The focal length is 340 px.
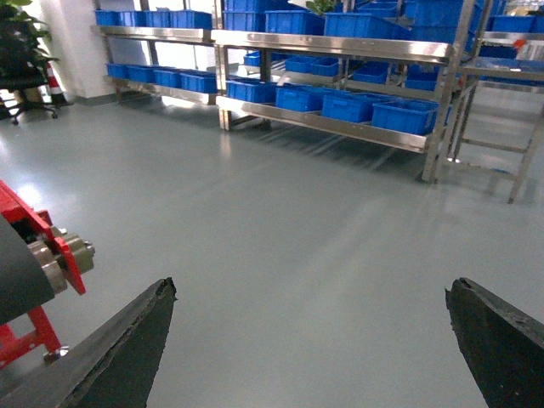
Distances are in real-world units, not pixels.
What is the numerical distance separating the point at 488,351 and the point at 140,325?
0.084 meters

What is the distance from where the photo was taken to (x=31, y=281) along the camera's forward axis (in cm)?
46.1

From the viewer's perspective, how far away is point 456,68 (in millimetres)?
2046

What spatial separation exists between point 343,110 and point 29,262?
7.705 ft

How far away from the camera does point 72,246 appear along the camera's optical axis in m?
0.512

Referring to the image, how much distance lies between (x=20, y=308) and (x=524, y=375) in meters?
0.561

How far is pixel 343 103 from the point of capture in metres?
2.493

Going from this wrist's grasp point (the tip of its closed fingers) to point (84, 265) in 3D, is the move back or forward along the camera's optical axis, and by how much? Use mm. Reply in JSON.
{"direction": "forward", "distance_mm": 414}

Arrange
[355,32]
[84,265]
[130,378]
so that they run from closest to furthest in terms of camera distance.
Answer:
[130,378] < [84,265] < [355,32]

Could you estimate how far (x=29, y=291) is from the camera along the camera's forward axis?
0.459m

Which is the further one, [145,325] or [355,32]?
[355,32]

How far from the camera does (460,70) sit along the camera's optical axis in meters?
2.051

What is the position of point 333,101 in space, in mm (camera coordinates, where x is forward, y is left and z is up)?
(2534, -411, 816)

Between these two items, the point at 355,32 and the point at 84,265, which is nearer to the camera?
the point at 84,265

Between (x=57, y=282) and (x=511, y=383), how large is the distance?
55.3 centimetres

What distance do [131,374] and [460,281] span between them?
0.295ft

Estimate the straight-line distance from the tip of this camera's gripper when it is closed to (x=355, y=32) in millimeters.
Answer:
2513

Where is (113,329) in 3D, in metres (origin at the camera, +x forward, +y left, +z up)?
(0.075, 0.036, -0.026)

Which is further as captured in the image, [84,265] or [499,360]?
[84,265]

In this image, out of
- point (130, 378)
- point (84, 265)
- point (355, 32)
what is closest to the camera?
point (130, 378)

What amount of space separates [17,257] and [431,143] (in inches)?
93.19

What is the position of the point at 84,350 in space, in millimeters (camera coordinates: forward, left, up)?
(70, 40, -29)

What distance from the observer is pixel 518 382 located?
0.251ft

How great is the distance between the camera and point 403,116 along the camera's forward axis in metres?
2.250

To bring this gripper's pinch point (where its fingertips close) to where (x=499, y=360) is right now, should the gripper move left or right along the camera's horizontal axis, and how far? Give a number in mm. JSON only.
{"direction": "right", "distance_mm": 44}

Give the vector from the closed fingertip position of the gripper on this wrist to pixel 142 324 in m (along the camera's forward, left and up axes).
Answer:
(-0.022, 0.040, -0.003)

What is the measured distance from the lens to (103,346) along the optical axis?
70 mm
